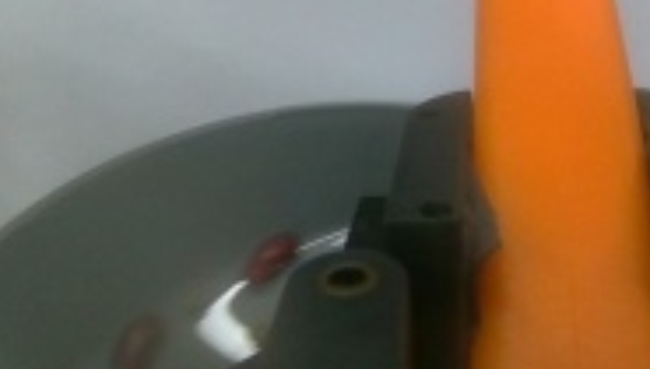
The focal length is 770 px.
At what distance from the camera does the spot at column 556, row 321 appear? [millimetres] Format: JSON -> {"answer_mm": 78}
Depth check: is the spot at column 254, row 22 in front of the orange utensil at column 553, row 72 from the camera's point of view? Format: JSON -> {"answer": false}
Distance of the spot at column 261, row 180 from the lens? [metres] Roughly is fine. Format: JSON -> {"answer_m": 0.20}
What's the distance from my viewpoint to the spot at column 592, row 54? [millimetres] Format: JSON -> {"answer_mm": 101}
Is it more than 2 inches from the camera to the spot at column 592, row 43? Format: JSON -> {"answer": true}
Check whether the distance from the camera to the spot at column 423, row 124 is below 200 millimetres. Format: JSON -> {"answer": true}
